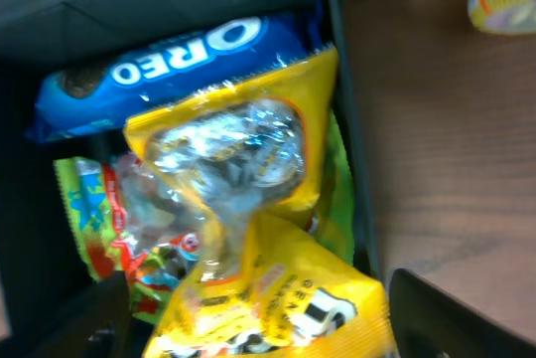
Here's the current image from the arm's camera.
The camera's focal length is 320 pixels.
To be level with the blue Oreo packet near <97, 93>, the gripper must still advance 0.114 m.
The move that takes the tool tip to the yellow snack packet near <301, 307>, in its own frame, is 0.019 m right, 0.033 m down and 0.027 m forward.
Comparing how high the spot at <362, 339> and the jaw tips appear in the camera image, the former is lower.
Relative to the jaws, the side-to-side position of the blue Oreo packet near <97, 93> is 0.091 m left.
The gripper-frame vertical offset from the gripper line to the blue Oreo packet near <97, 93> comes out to 0.038 m up.
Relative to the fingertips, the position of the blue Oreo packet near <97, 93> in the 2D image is higher.
